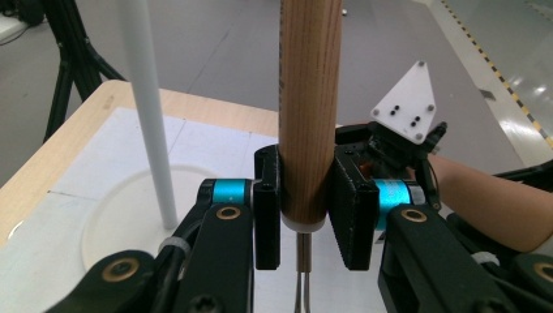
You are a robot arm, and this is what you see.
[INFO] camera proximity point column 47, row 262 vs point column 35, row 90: Point column 47, row 262
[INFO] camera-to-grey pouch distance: Not in the image
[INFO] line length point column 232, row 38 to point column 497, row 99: 203.3 cm
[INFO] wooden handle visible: Yes
